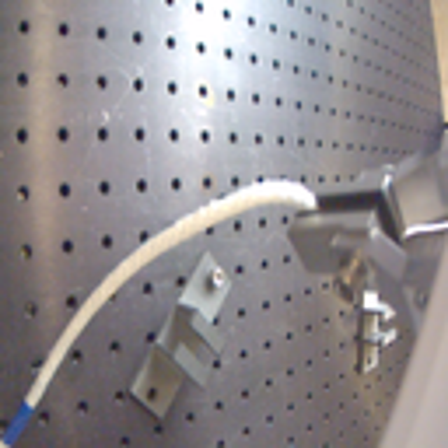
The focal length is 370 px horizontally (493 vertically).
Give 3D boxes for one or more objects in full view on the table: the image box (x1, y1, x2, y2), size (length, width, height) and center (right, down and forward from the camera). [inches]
- metal bracket: [130, 252, 231, 420], [3.5, 1.3, 1.1], [-0.8, 2.2, 9.2] in

